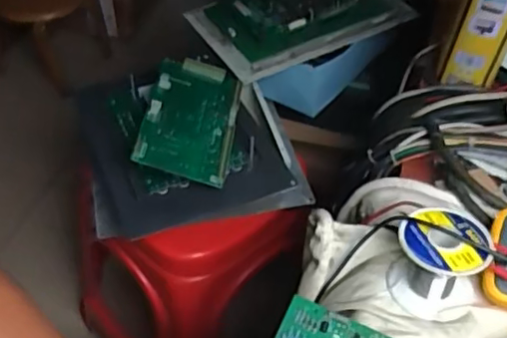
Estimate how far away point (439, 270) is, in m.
0.420
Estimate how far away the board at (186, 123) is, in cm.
75.8
